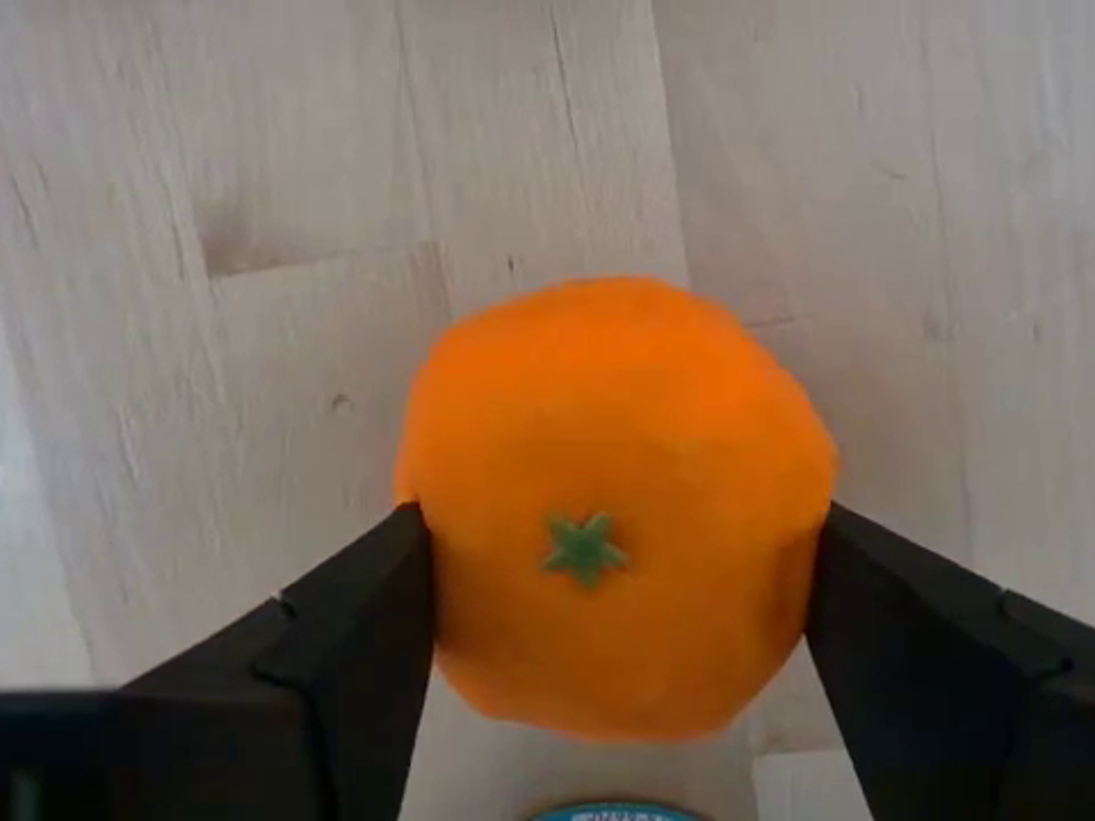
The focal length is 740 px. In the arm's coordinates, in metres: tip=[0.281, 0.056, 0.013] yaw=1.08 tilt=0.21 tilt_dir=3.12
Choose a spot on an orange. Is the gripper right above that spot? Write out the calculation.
Orange: at (614, 500)
Going straight down, the gripper lands at: (625, 529)
Gap right in the picture ~ -0.002 m
Gap up in the picture ~ 0.009 m
Picture right, in the arm's axes = (cos(yaw), sin(yaw)) = (cos(1.08), sin(1.08)) = (0.471, 0.882)
Picture up, in the arm's axes = (-sin(yaw), cos(yaw)) = (-0.882, 0.471)
Move = gap right * picture right + gap up * picture up = -0.002 * (0.471, 0.882) + 0.009 * (-0.882, 0.471) = (-0.009, 0.002) m
New position = tip + move = (0.281, 0.056) + (-0.009, 0.002) = (0.272, 0.058) m
Distance to move = sqrt((-0.009)**2 + 0.002**2) = 0.009 m
Lined up (within 0.02 m)? 0.009 < 0.02, so yes
